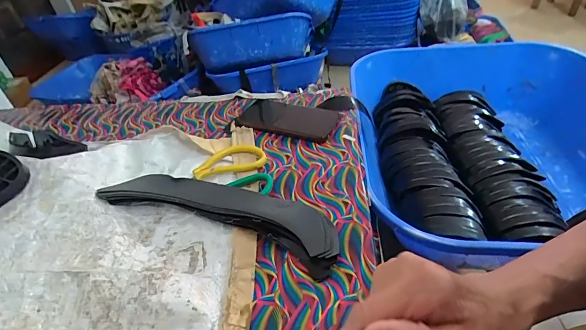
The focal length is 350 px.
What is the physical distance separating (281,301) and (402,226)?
0.20 meters

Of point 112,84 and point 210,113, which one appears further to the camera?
point 112,84

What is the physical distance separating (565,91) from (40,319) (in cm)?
110.4

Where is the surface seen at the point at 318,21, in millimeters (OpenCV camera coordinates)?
(145, -822, 1985)

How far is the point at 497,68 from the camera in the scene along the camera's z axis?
916 mm

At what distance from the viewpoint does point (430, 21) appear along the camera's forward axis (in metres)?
2.35

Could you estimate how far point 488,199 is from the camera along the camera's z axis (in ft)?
1.93

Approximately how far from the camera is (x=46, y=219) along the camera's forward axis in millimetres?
398

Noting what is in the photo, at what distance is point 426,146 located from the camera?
71.8cm

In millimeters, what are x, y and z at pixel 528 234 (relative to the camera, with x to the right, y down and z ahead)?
(353, 105, 521)

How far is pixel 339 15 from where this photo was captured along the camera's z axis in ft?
7.38

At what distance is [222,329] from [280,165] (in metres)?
0.25

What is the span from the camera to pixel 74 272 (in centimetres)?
35.0

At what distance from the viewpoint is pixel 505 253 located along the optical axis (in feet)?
1.39

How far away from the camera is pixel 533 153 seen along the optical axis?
81.8 cm

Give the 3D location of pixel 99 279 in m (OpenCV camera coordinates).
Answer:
(-0.192, 0.113, 0.344)

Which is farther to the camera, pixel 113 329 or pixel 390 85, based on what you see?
pixel 390 85

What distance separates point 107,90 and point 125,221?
1.72 meters

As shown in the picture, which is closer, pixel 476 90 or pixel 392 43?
pixel 476 90

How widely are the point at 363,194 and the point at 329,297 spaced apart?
0.486 feet

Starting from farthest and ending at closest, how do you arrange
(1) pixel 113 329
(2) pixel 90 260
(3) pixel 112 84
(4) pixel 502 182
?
(3) pixel 112 84
(4) pixel 502 182
(2) pixel 90 260
(1) pixel 113 329

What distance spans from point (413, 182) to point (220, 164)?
0.35 m

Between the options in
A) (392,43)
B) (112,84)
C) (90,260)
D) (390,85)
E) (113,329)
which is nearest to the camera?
(113,329)
